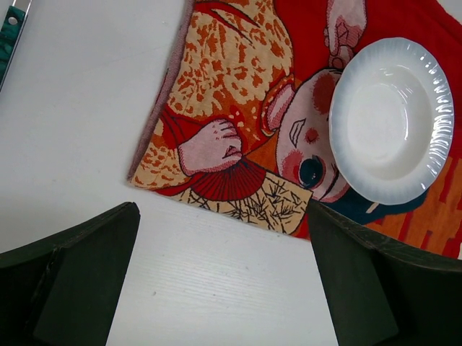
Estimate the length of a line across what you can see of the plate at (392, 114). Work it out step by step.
Real size: about 20.4 cm
Edges: (391, 38), (391, 204)
Size in pixels = 204 - 38 = 166 px
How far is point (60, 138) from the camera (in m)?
0.27
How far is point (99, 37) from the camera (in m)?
0.27
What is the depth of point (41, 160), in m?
0.27
